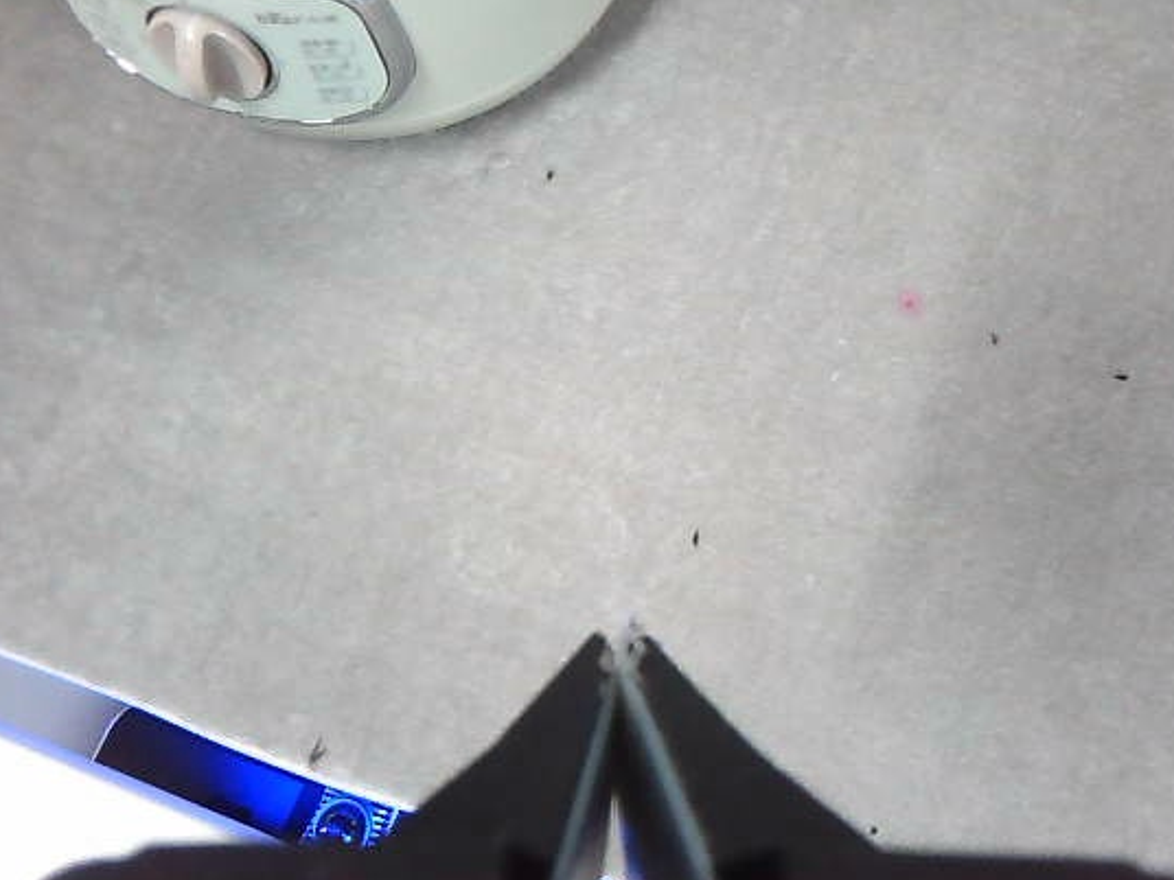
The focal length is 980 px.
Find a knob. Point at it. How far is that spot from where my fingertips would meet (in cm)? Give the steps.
Where the fingertips would meet: pixel (627, 655), depth: about 13.4 cm
Knob: pixel (204, 51), depth: about 32.4 cm
Ahead = object depth - fingertip depth = 32.4 - 13.4 = 19.0 cm
Right of the fingertips: about -13.8 cm
Down from the fingertips: about -16.1 cm
Distance = sqrt(ahead^2 + right^2 + down^2) = sqrt(19.0^2 + (-13.8)^2 + (-16.1)^2) = 28.5 cm
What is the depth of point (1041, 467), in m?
0.399
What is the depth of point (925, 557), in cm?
39.1
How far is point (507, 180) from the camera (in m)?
0.422
